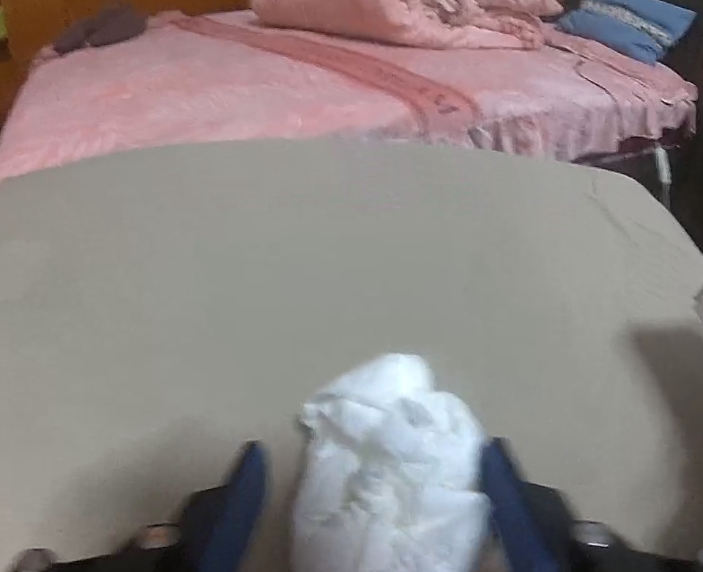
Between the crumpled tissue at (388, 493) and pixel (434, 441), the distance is 0.7 inches.
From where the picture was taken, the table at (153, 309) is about 7.3 inches away.
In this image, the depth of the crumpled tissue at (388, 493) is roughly 3.9 inches.
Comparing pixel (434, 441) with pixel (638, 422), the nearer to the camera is pixel (434, 441).
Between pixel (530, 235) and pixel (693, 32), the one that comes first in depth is pixel (530, 235).
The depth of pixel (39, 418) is 5.4 inches.
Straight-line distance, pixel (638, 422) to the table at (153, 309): 8.2 inches.
